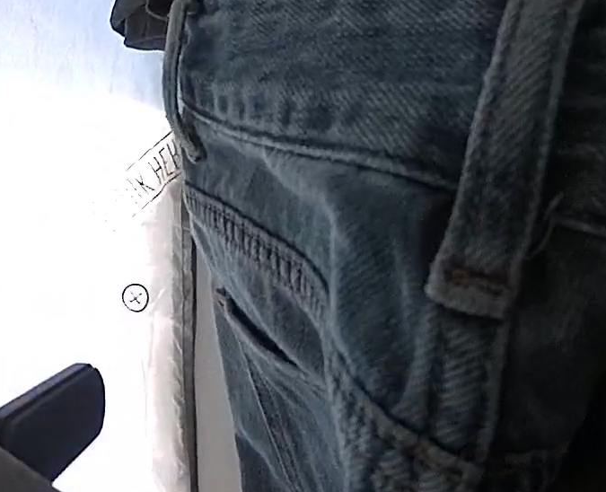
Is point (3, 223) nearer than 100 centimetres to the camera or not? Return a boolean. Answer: true
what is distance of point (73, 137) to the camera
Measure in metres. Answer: approximately 0.561 metres
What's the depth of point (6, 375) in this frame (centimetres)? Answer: approximately 60.1 centimetres
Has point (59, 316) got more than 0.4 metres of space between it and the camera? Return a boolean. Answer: true
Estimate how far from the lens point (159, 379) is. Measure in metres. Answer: approximately 0.670 metres
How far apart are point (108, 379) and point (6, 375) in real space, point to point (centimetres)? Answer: approximately 10.5 centimetres
